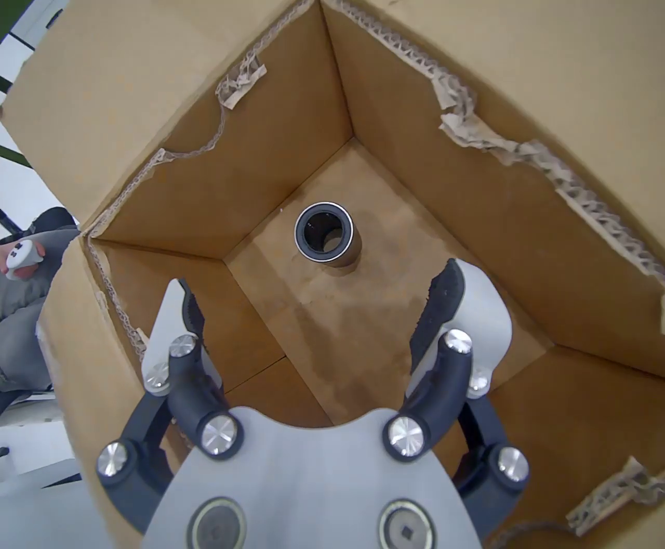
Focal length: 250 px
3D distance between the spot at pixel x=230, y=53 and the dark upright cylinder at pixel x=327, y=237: 161 mm.
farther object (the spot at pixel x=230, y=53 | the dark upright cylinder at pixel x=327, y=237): The dark upright cylinder at pixel x=327, y=237.
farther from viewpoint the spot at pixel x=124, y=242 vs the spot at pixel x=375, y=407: The spot at pixel x=375, y=407.
